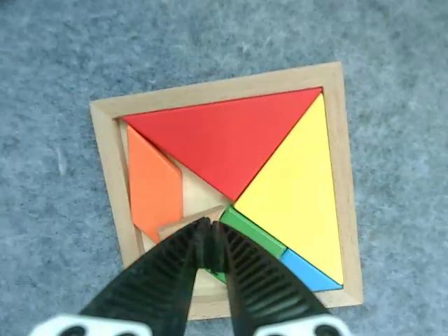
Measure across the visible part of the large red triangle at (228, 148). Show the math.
Actual size: about 4.8 cm
Edges: (221, 102), (236, 199)
Apparent size = sqrt((236 - 221)^2 + (199 - 102)^2) = 98 px
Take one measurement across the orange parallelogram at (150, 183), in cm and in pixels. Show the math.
Actual size: about 2.7 cm
Edges: (129, 184), (182, 182)
Apparent size = sqrt((182 - 129)^2 + (184 - 182)^2) = 53 px
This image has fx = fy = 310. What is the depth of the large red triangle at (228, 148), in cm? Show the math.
Depth = focal length * actual size / apparent size = 310 * 4.8 / 98 = 15.2 cm
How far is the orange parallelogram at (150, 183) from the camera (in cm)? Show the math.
Depth = focal length * actual size / apparent size = 310 * 2.7 / 53 = 15.8 cm
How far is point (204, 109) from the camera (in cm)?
15.2
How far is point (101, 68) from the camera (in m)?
0.160
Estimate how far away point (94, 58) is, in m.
0.159
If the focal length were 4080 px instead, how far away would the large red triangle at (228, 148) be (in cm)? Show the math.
Depth = focal length * actual size / apparent size = 4080 * 4.8 / 98 = 199.8 cm
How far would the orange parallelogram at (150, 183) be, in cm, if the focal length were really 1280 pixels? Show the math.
Depth = focal length * actual size / apparent size = 1280 * 2.7 / 53 = 65.2 cm
